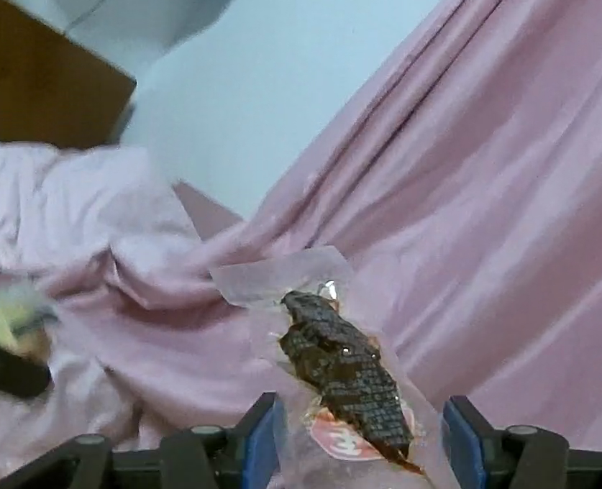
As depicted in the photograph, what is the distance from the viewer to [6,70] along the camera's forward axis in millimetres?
1143

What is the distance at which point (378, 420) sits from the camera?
130 mm

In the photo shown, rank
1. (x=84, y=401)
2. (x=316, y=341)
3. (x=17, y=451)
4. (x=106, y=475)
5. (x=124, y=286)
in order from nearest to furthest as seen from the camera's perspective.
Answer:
(x=106, y=475)
(x=316, y=341)
(x=17, y=451)
(x=84, y=401)
(x=124, y=286)

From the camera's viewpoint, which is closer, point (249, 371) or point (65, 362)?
point (65, 362)

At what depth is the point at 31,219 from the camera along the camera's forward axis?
842 mm

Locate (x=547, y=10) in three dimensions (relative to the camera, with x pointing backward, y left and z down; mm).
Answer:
(-702, -368, -370)

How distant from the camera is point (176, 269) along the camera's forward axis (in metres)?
0.783

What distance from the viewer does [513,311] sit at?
0.650m

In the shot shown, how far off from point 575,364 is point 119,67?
141.0 centimetres

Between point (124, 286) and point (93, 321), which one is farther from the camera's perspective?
point (124, 286)

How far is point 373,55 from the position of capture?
3.568 ft

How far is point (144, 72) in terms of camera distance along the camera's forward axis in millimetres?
1522

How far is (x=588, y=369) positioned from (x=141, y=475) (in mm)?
673

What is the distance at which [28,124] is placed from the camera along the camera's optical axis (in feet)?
4.096

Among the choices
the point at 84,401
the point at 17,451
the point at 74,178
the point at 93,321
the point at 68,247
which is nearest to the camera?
the point at 17,451

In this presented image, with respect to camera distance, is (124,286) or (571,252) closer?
(571,252)

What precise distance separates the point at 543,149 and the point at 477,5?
0.256 m

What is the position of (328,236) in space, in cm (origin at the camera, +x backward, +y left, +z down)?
(-75.1, -3.8, -1.2)

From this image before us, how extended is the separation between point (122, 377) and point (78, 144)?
98.4 cm

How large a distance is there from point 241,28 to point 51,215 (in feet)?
2.536

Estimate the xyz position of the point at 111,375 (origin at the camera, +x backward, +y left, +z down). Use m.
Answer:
(-0.637, 0.246, 0.163)

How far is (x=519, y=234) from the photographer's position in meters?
0.631

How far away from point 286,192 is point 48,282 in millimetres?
369
